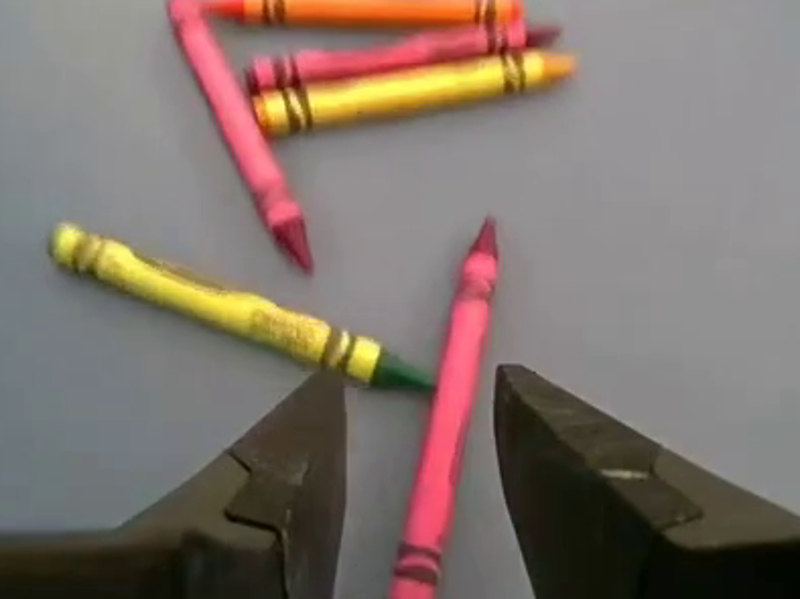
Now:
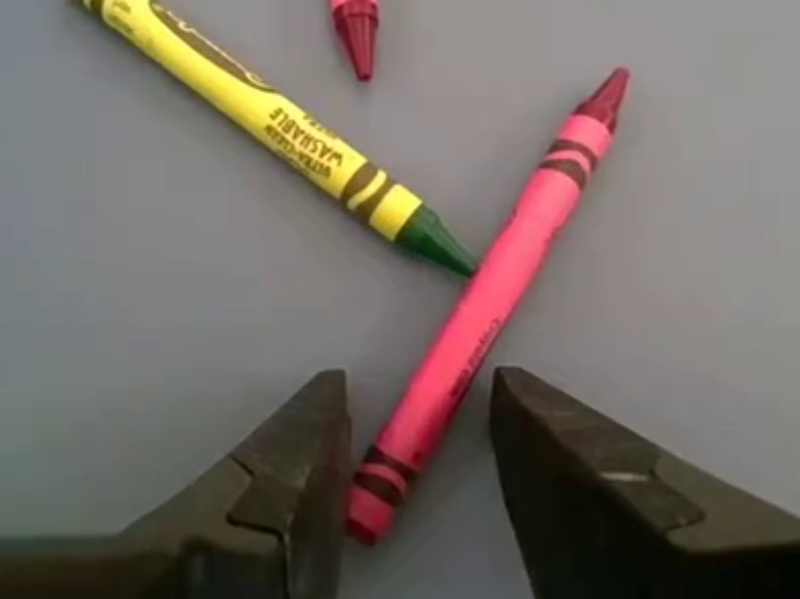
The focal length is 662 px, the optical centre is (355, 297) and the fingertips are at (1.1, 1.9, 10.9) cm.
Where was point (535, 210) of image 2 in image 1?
[464, 327]
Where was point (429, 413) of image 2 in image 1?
[438, 501]
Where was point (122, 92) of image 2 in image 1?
[124, 326]
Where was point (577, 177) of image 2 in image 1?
[486, 299]
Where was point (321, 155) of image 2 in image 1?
[298, 333]
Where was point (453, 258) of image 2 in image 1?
[415, 381]
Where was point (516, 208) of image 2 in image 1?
[450, 330]
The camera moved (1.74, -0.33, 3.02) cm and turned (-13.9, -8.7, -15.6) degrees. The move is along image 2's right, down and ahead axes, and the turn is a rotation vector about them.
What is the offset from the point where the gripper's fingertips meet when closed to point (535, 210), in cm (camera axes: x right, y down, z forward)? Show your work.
In image 1: (464, 327)
Lens distortion: small
With the camera's turn undone = (464, 327) rotated by (13.9, 8.7, 15.6) degrees = (582, 209)
Disparity in x = 582 − 535 = 47 px
Pixels from centre = 582 − 355 = 227 px
Depth = (focal length × move right − pixels from centre × move ahead) ÷ disparity = (662 × 1.74 − 227 × 3.02) ÷ 47 = (1151.88 − 685.54) ÷ 47 = 466.34 ÷ 47 = 9.9 cm
Right of the camera = (x − centre x) × depth ÷ focal length = (535 − 355) × 9.9 ÷ 662 = 2.7 cm
Down from the camera = (y − centre y) × depth ÷ focal length = (210 − 297) × 9.9 ÷ 662 = -1.3 cm
From the fingertips = (right, down, depth) − fingertips = (2.7, -1.3, 9.9) − (1.1, 1.9, 10.9) = (1.6, -3.2, -1.0) cm
Between the fingers? no
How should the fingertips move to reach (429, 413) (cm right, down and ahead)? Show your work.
In image 1: (438, 501)
Lens distortion: small
With the camera's turn undone = (438, 501) rotated by (13.9, 8.7, 15.6) degrees = (500, 367)
Disparity in x = 500 − 429 = 71 px
Pixels from centre = 500 − 355 = 145 px
Depth = (focal length × move right − pixels from centre × move ahead) ÷ disparity = (662 × 1.74 − 145 × 3.02) ÷ 71 = (1151.88 − 437.9) ÷ 71 = 713.98 ÷ 71 = 10.1 cm
Right of the camera = (x − centre x) × depth ÷ focal length = (429 − 355) × 10.1 ÷ 662 = 1.1 cm
Down from the camera = (y − centre y) × depth ÷ focal length = (413 − 297) × 10.1 ÷ 662 = 1.8 cm
From the fingertips = (right, down, depth) − fingertips = (1.1, 1.8, 10.1) − (1.1, 1.9, 10.9) = (0.0, -0.1, -0.8) cm
Between the fingers? yes
